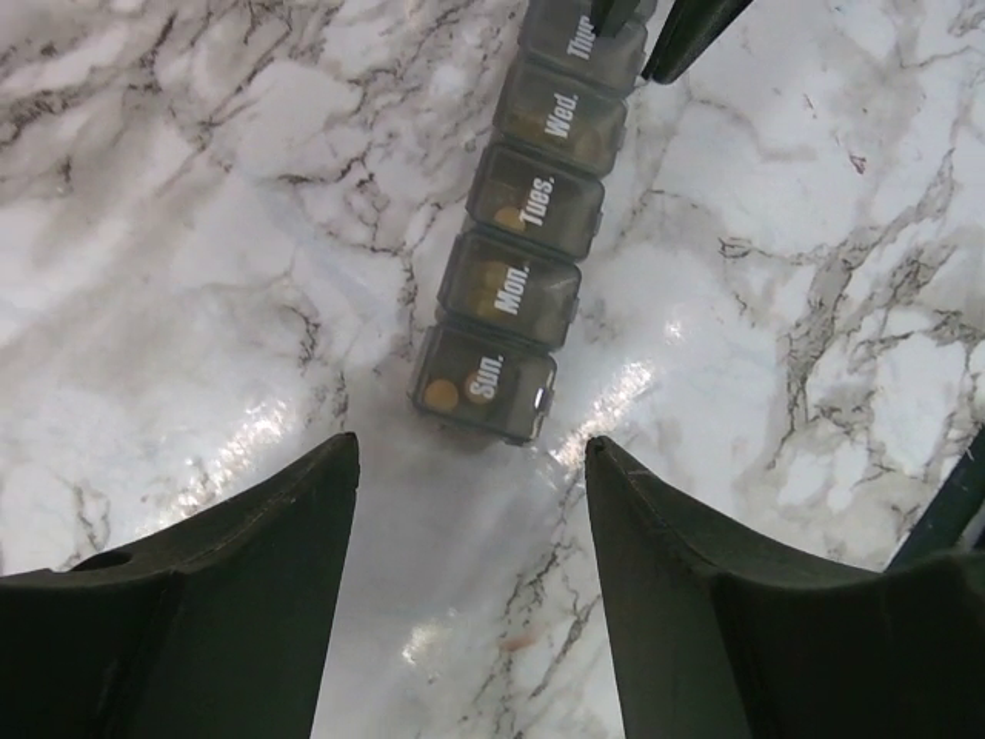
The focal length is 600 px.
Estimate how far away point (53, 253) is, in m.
0.171
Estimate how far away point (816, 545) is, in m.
0.216
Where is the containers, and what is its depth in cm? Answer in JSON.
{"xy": [533, 216], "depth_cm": 18.0}
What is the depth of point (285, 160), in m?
0.187
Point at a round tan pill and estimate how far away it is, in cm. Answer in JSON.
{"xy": [440, 394], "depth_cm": 17.0}
